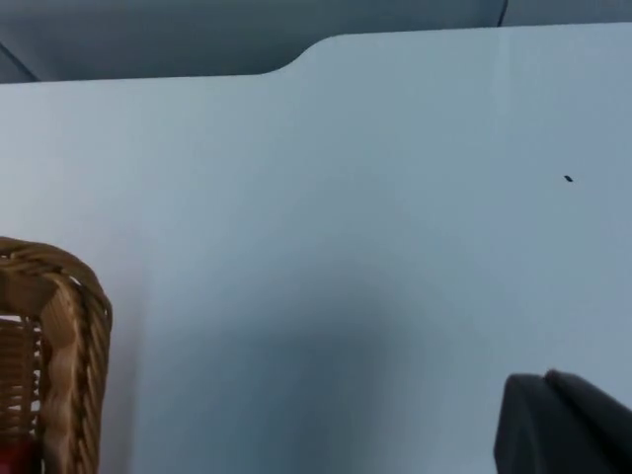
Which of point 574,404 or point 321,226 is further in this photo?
point 321,226

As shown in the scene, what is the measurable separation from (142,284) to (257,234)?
0.280 ft

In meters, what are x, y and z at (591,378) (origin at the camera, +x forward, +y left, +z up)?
(0.361, -0.164, -0.074)

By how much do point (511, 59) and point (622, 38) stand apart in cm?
7.6

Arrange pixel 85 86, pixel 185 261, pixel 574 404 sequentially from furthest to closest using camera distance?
pixel 85 86 → pixel 185 261 → pixel 574 404

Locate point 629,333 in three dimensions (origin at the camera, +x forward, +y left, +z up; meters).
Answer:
(0.365, -0.189, -0.047)

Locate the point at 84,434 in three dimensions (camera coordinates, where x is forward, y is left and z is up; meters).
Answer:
(0.315, 0.120, -0.093)

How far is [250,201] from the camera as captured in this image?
0.419 meters

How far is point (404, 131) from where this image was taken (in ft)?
1.372

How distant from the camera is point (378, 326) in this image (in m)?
0.385

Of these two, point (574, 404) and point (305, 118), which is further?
point (305, 118)

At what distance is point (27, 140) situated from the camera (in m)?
0.454

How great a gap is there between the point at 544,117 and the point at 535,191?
5.4 centimetres

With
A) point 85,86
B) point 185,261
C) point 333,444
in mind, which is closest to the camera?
point 333,444

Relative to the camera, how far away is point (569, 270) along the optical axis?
0.379 metres

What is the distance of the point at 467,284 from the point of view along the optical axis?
0.384m

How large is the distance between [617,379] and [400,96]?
0.230 meters

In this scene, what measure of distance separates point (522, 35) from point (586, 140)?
0.090 meters

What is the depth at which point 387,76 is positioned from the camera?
0.431 meters

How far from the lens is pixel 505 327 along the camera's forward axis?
1.229 ft

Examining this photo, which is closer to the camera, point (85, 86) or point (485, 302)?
point (485, 302)

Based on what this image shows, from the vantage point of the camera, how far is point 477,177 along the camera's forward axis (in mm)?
403

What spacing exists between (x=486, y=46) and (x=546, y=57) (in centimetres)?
4.1
